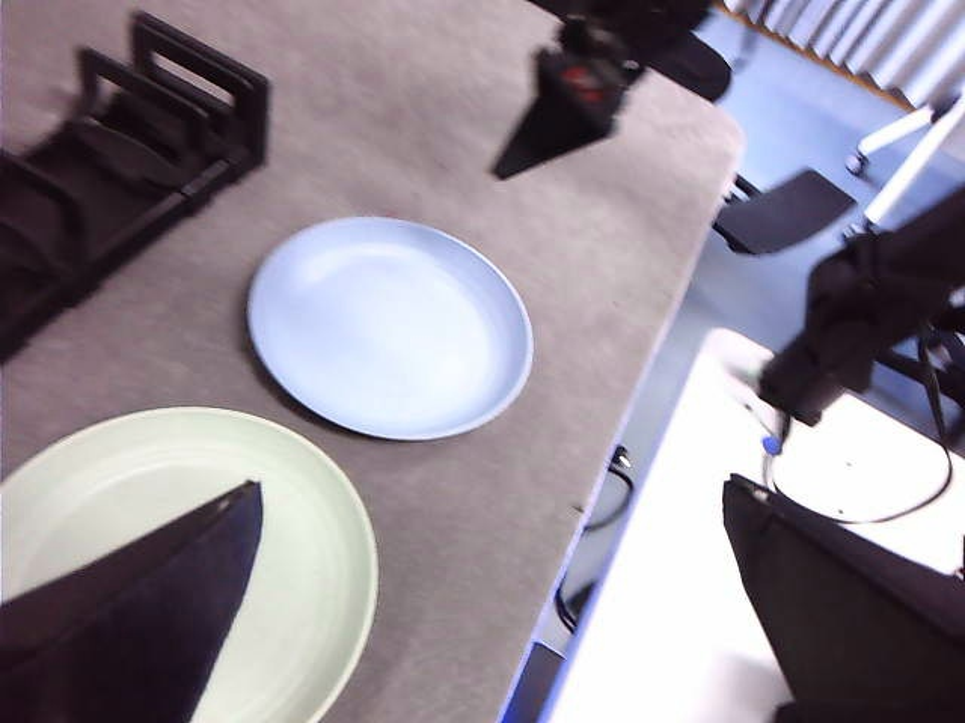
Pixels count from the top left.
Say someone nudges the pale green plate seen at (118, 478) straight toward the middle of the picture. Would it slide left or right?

right

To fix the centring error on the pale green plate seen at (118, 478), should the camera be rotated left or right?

left

